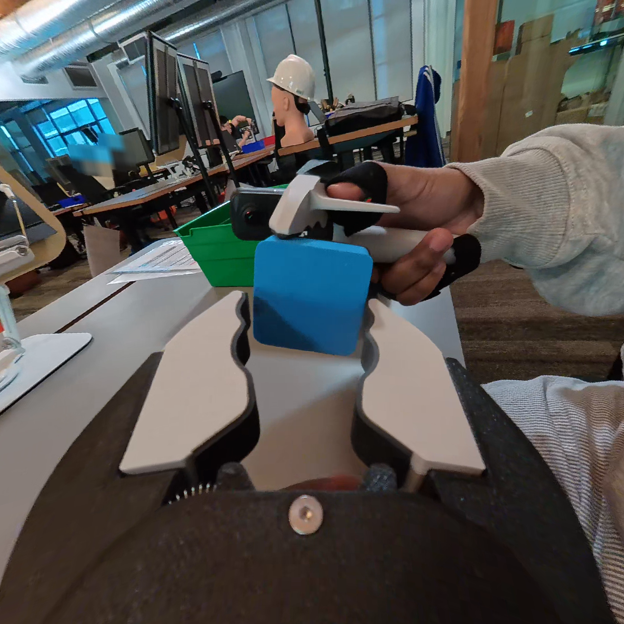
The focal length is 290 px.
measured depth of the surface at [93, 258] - 2.33 m
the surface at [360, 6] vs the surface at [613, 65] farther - the surface at [360, 6]
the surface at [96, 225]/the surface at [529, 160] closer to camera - the surface at [529, 160]
